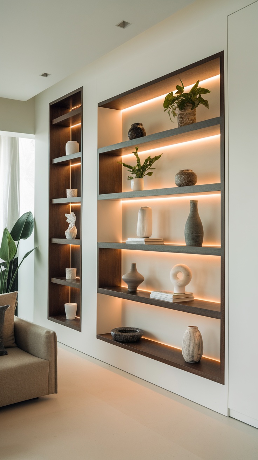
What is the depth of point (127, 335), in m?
3.633
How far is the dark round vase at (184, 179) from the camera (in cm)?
310.2
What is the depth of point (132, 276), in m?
3.660
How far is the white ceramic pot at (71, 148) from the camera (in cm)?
457.8
